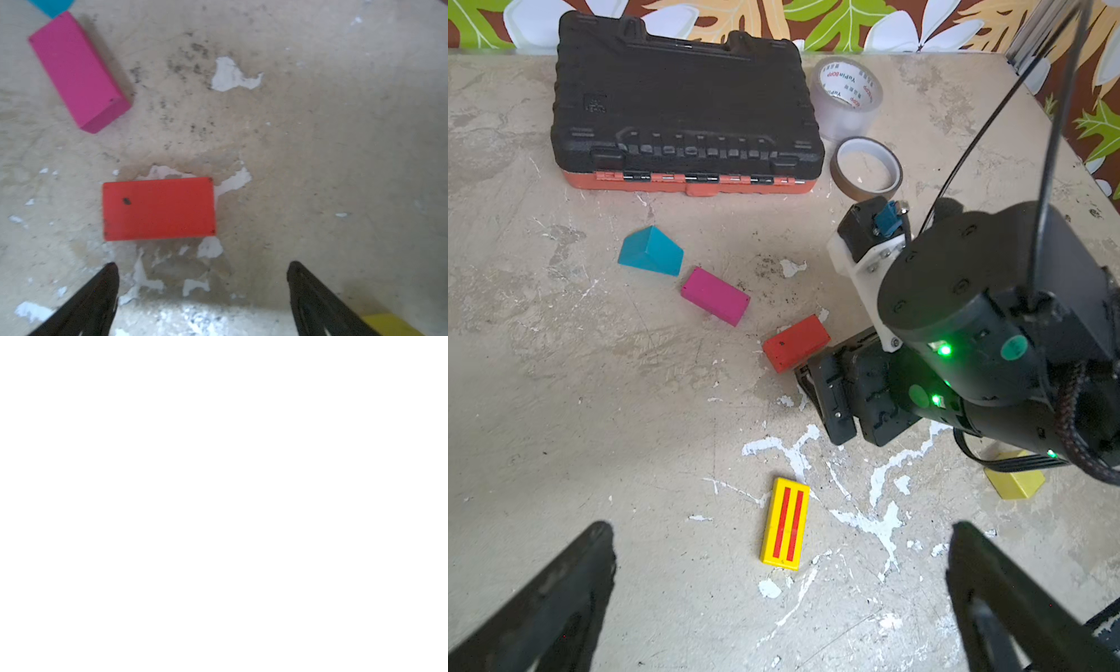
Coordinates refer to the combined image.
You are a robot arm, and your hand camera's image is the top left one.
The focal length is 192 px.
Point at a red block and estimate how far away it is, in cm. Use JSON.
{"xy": [159, 209], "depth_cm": 10.1}
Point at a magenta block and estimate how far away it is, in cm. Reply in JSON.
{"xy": [79, 71], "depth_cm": 10.6}
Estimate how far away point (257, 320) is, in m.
0.109
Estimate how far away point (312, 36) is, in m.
0.119
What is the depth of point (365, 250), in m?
0.110
